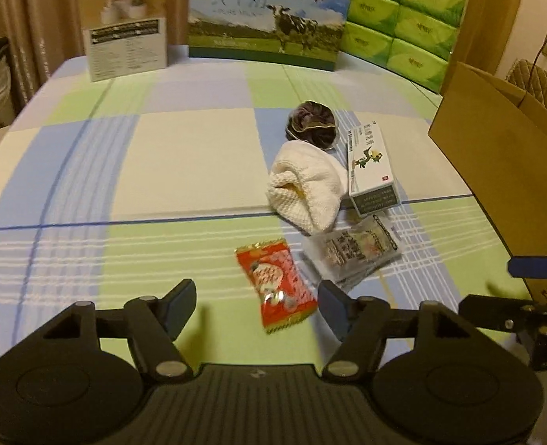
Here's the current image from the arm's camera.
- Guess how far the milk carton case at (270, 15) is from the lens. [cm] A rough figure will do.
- 40 cm
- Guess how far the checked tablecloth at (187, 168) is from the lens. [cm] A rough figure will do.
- 27 cm
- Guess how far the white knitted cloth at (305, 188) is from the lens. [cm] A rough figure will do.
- 22 cm
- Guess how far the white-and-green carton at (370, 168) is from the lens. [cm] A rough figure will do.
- 24 cm
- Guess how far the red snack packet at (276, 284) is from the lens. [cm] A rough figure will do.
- 19 cm
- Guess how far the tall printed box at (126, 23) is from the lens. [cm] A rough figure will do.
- 32 cm
